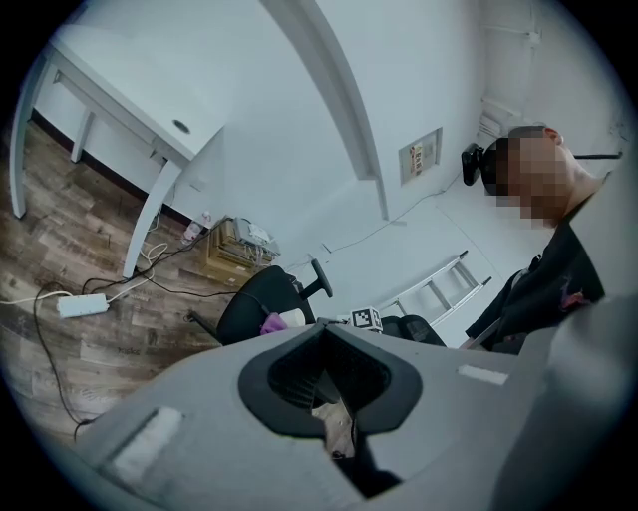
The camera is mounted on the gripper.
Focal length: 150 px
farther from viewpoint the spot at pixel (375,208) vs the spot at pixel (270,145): The spot at pixel (375,208)
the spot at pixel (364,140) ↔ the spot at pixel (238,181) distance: 92.1 cm
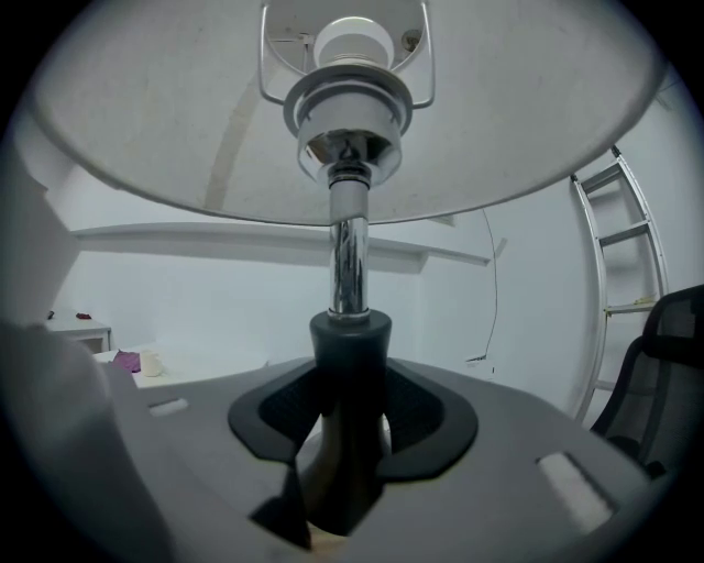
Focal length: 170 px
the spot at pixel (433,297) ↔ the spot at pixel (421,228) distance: 46.3 cm
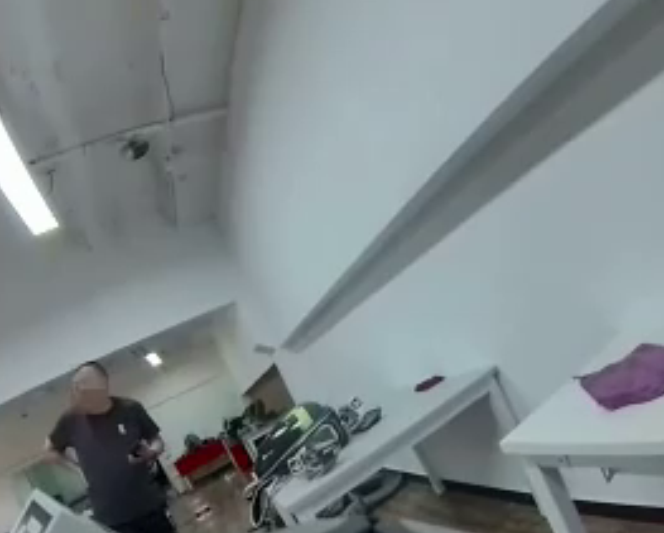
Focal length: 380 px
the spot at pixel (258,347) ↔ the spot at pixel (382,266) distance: 208.8 cm
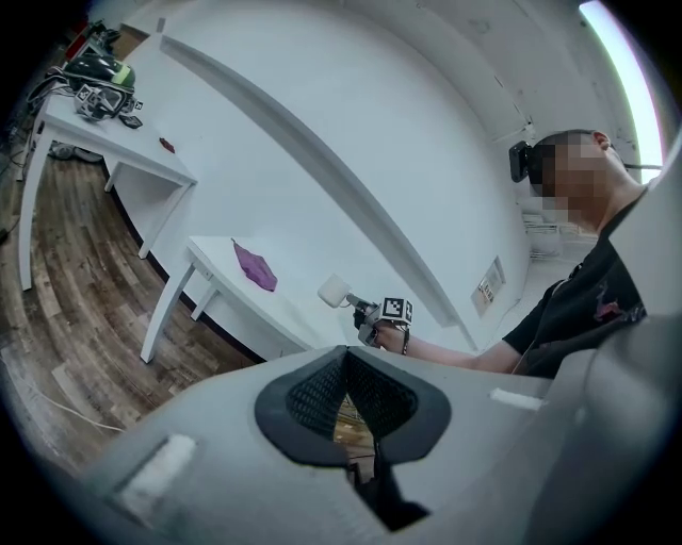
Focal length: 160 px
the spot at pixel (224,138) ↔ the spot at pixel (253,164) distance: 31.7 cm
